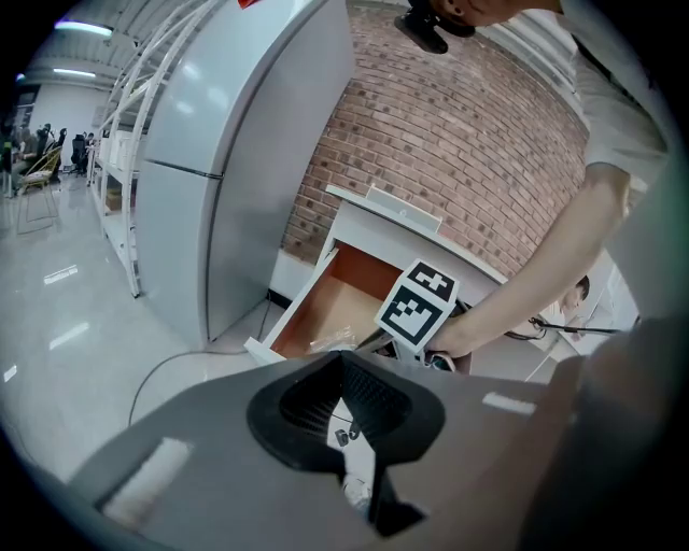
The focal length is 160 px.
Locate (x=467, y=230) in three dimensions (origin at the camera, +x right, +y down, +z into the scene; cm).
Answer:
(68.8, -23.9, 74.7)

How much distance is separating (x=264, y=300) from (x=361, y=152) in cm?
104.9

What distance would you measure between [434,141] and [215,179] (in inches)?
38.22

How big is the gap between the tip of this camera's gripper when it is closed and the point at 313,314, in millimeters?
269

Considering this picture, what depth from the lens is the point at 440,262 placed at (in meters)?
0.307

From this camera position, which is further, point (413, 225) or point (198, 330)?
point (198, 330)

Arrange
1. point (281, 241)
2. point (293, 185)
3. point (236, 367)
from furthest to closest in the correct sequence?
point (281, 241) > point (293, 185) > point (236, 367)

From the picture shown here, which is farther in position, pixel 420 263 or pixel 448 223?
pixel 448 223

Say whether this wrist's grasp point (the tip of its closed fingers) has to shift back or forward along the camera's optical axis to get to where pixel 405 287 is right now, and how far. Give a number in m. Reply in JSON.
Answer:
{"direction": "forward", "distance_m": 0.058}

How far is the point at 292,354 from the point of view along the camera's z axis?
29.4 centimetres

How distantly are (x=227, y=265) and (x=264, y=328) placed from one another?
1.495ft

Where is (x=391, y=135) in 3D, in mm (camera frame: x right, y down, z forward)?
(254, -721, 668)

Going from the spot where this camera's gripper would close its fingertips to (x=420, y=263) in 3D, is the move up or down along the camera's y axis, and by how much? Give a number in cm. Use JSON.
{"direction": "up", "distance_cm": 6.8}

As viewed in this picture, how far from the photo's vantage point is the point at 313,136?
24.34 inches

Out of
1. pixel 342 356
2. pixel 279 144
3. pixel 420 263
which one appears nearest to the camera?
pixel 342 356

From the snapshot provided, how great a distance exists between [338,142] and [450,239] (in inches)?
31.37

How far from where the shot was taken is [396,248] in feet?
1.047

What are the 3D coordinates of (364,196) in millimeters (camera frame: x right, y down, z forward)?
(116, -408, 796)

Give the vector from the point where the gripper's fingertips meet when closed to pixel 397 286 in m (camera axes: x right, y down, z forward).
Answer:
(0.053, -0.040, 0.062)

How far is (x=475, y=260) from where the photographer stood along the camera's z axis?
24.1cm

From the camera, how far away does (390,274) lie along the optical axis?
15.84 inches

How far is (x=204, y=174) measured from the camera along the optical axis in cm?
28.1

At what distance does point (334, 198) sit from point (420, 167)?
482 mm

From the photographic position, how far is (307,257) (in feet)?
3.150

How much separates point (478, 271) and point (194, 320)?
34.19 inches

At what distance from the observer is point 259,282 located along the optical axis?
0.855 metres

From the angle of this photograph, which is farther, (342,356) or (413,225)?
(413,225)
